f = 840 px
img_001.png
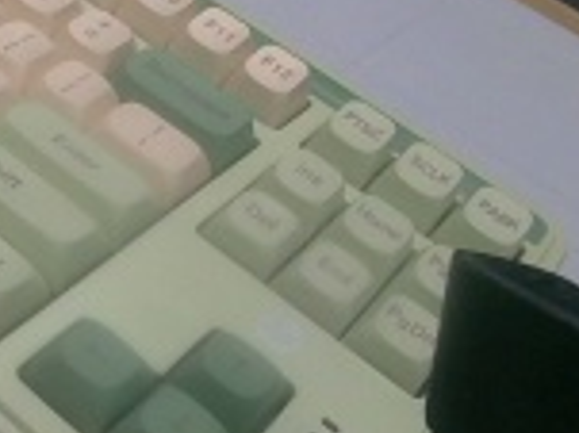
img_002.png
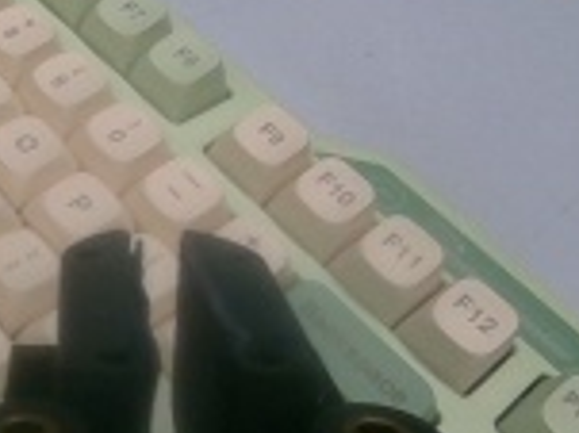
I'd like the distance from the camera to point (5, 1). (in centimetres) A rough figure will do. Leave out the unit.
20
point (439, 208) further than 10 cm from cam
yes
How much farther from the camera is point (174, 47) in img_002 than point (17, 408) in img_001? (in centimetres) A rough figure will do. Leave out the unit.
6
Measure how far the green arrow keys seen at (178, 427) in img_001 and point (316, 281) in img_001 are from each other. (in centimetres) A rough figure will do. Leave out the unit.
5
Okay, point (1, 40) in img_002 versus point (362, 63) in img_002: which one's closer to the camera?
point (1, 40) in img_002
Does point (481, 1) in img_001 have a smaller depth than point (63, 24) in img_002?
no
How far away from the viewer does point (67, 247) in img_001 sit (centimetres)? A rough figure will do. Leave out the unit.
16
